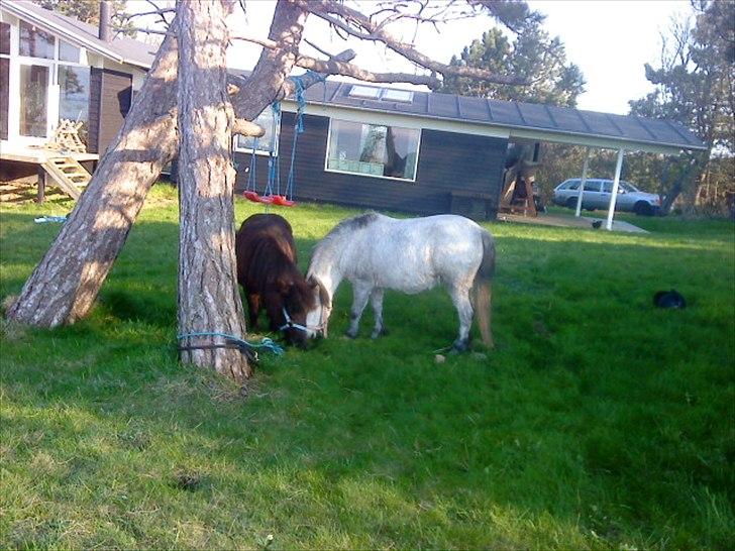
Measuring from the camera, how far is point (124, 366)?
577 centimetres

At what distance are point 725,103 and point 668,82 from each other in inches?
128

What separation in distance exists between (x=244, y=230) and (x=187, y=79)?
192 centimetres

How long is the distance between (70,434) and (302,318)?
2516 millimetres

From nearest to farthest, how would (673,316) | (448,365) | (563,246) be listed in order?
(448,365) → (673,316) → (563,246)

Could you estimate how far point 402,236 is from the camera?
23.3 feet

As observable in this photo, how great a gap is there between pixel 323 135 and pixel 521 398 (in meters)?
14.8

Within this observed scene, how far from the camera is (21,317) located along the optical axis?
6.81 metres

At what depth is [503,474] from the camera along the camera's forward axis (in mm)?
4363

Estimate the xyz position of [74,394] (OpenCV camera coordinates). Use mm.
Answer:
(-2142, 866, 5266)

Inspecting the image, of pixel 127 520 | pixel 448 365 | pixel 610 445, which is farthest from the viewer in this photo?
pixel 448 365

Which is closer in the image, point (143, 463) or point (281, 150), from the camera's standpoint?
point (143, 463)

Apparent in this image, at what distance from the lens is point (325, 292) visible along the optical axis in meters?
6.96

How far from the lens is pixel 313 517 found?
380 cm

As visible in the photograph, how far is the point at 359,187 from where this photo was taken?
64.2 feet

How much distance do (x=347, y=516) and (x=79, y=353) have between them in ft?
11.2

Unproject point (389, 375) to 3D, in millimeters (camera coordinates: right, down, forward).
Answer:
(184, 851, 6109)

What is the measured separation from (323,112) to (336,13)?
1133 cm

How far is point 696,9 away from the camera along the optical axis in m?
14.5

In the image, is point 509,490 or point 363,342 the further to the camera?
point 363,342

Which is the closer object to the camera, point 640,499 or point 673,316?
point 640,499

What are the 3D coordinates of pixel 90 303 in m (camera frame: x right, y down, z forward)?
(-2.80, 0.28, 7.29)

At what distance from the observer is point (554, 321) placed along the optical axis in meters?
7.93
